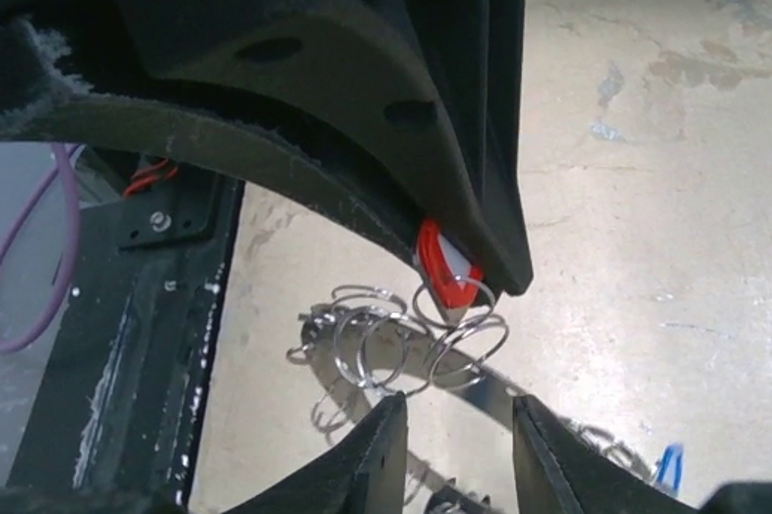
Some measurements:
Reading the picture like a line of English text, which of the red tag @ 435,257 or the blue tag @ 668,467 would you reach first? Answer: the red tag
Suppose both were swapped for identical balls at the same spots. Which ball would appear tinier, the red tag @ 435,257 or the blue tag @ 668,467? Answer: the blue tag
From the camera's view, which side of the gripper is the blue tag @ 668,467 not on, right or left? Answer: left
Would the blue tag @ 668,467 lead if the blue tag @ 668,467 and the red tag @ 435,257 got reeled in toward the camera together? Answer: no
